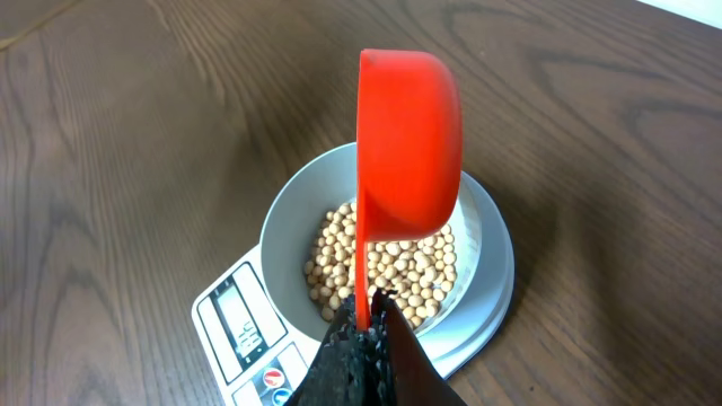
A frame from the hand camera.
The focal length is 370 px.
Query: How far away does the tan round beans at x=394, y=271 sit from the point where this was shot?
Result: 217 millimetres
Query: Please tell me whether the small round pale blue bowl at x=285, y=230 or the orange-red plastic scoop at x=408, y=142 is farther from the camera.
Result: the small round pale blue bowl
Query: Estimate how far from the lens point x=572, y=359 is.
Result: 212 millimetres
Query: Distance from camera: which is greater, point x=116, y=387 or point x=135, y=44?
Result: point x=135, y=44
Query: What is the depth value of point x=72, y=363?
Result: 304 millimetres
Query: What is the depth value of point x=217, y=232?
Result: 329 millimetres
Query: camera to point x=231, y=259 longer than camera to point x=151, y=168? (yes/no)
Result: no
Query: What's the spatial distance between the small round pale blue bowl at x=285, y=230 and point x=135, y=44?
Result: 495 millimetres
